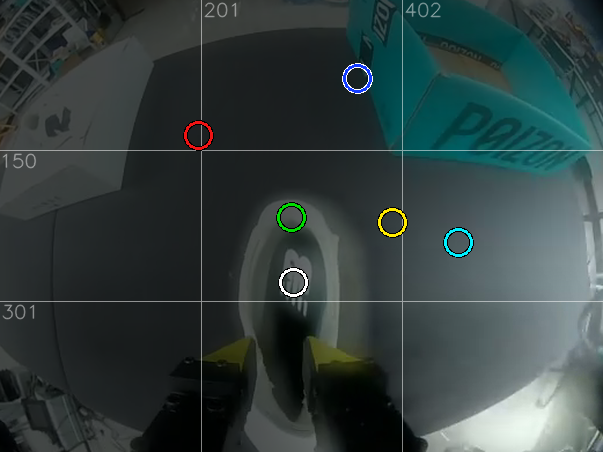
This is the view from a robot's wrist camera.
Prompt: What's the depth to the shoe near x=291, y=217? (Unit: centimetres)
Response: Looks like 19.2 cm.

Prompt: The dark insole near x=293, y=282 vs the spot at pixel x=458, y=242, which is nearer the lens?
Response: The closer one is the dark insole near x=293, y=282.

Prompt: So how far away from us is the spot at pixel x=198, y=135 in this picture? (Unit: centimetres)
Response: Roughly 31.0 cm from the viewpoint.

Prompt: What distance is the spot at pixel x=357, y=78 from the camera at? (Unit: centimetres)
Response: Estimated at 32.8 cm.

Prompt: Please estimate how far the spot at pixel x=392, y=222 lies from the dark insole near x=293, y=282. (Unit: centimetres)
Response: Around 14.4 cm.

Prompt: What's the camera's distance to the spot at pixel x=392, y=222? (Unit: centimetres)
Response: Depth: 28.2 cm.

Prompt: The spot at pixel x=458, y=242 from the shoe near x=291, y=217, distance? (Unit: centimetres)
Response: Around 23.5 cm, point to point.

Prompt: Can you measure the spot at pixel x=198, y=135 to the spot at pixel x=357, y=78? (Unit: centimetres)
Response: Somewhere around 25.6 cm.

